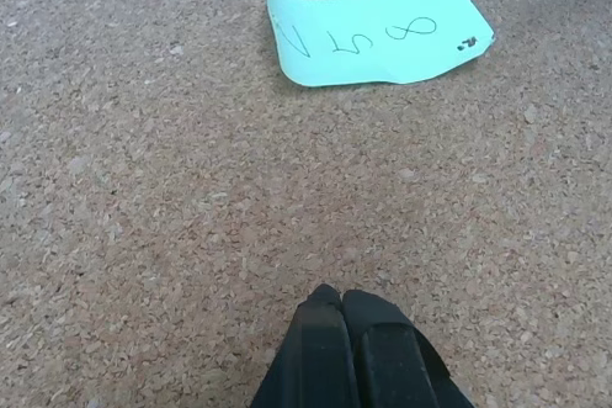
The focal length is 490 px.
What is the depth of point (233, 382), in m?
0.097
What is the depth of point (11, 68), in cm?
14.8
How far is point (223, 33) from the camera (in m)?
0.159
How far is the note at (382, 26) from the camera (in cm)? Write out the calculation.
Real span ≈ 7.2 cm
Endpoints: (272, 28), (488, 25)
Span in the image = √((488 - 272)² + (28 - 25)²) = 216 px
Depth = focal length · real span / span in the image = 490 · 7.2 / 216 = 16.3 cm
